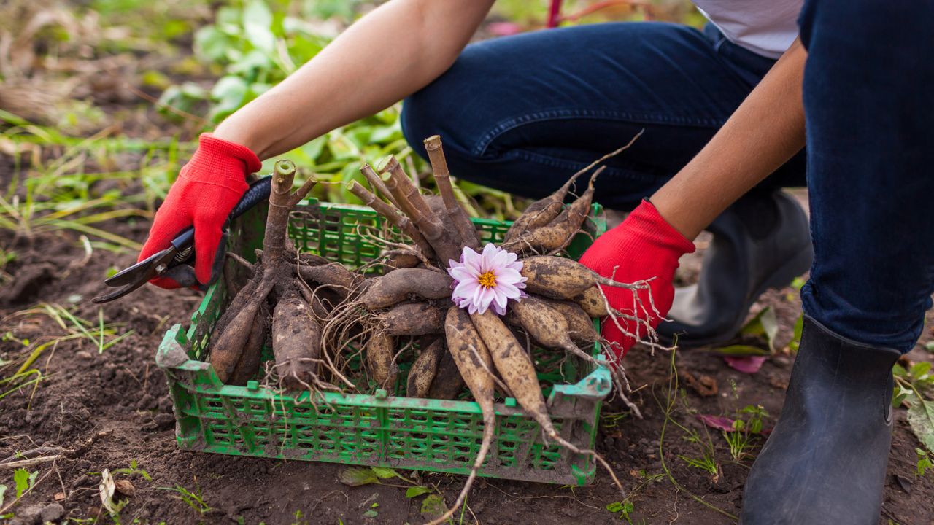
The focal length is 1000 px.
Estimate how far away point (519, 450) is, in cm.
95.4
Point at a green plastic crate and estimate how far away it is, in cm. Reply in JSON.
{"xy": [373, 413], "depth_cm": 94.7}
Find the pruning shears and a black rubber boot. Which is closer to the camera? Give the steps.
Pruning shears: at (176, 249), depth: about 101.5 cm
Black rubber boot: at (741, 268), depth: about 124.8 cm
Depths: 101.5 < 124.8
Answer: pruning shears
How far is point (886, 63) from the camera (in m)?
0.85
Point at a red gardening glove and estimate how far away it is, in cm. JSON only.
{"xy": [636, 265], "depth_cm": 103.3}
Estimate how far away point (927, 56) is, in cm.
83.9
